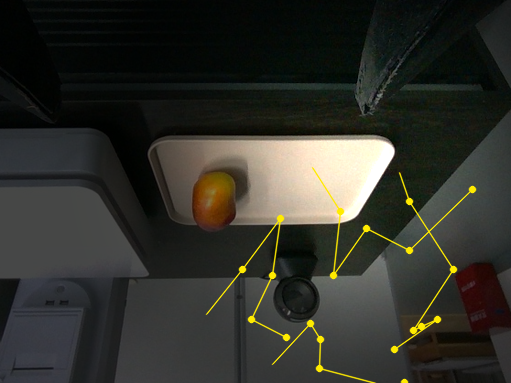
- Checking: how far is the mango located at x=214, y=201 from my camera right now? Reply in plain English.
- Looking through the camera, the mango located at x=214, y=201 is about 47.1 cm away.
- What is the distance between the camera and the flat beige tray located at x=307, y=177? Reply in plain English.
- From the lens, the flat beige tray located at x=307, y=177 is about 51.4 cm away.
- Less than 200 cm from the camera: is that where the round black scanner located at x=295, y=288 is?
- Yes.
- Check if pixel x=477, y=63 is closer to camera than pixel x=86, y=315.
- Yes.
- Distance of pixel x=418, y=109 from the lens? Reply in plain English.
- In this image, the depth of pixel x=418, y=109 is roughly 41.2 cm.
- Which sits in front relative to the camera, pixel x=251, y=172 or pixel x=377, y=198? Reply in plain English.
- Comparing pixel x=251, y=172 and pixel x=377, y=198, the smaller distance from the camera belongs to pixel x=251, y=172.
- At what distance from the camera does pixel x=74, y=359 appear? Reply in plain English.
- The picture puts pixel x=74, y=359 at a depth of 56.2 cm.
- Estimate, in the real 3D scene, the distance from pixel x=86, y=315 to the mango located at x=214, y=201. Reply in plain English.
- Taking depth into account, pixel x=86, y=315 and the mango located at x=214, y=201 are 33.2 cm apart.
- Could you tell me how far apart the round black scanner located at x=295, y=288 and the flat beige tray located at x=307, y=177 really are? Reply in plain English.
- Measured in 3D, the distance from the round black scanner located at x=295, y=288 to the flat beige tray located at x=307, y=177 is 31.5 cm.
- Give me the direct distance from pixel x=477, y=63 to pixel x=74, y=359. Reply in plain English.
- A straight line from pixel x=477, y=63 to pixel x=74, y=359 would be 69.3 cm long.
